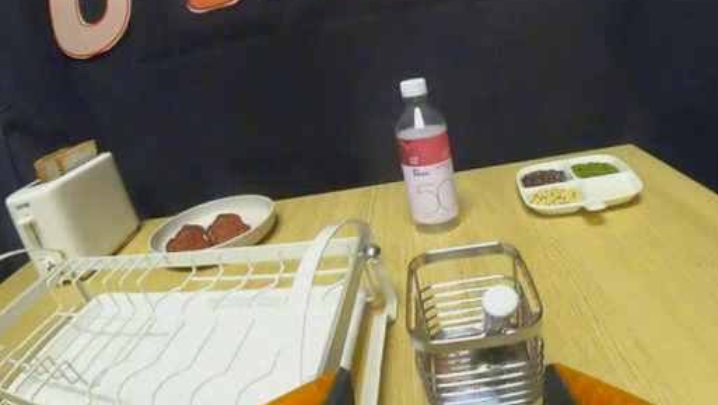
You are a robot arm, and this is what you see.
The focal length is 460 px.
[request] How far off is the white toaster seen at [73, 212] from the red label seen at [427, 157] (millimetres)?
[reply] 512 mm
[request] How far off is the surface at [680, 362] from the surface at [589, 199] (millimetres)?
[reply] 270 mm
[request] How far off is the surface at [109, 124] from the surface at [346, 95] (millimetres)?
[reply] 508 mm
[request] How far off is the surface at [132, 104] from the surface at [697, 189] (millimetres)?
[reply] 951 mm
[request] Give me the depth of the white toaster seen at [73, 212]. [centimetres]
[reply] 58.1 cm
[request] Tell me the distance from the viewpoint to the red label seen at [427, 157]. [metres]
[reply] 0.483 m
